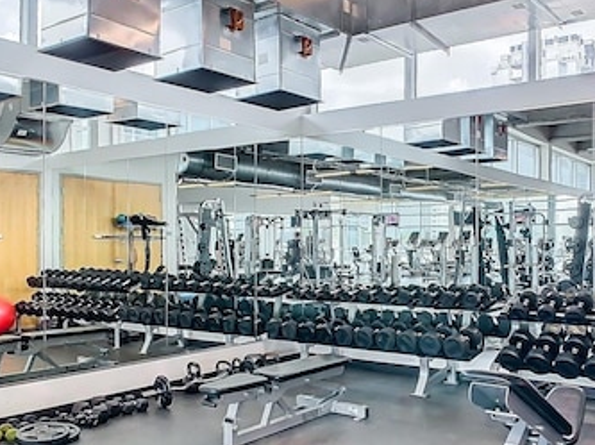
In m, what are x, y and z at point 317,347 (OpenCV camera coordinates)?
(0.23, 1.33, 6.70)

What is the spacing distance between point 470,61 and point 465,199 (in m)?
1.37

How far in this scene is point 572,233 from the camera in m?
5.54

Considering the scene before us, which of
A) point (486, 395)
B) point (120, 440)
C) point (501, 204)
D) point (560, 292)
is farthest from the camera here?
point (501, 204)

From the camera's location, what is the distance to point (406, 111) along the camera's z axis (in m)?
6.11

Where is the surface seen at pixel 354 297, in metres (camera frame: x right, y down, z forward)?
(0.59, 0.75, 6.31)

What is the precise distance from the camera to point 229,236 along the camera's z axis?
7.25 metres

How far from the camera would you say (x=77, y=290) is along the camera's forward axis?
20.9 ft

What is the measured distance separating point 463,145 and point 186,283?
3.22m

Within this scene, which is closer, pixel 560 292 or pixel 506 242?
pixel 560 292

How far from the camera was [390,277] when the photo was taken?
6847 mm

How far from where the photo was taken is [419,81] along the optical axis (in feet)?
20.5

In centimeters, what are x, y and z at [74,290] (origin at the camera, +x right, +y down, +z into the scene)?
(-205, 65, 631)

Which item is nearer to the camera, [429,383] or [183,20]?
[183,20]

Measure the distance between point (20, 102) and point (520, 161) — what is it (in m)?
4.41

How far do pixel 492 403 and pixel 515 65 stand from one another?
383cm

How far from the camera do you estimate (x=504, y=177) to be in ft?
20.1

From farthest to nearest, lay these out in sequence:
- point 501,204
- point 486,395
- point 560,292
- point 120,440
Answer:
point 501,204 > point 560,292 > point 120,440 > point 486,395

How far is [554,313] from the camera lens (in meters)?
4.82

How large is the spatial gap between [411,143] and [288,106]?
1.69 metres

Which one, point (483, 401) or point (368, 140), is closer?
point (483, 401)

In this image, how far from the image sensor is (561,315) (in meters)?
4.76

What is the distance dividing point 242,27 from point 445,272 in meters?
3.31
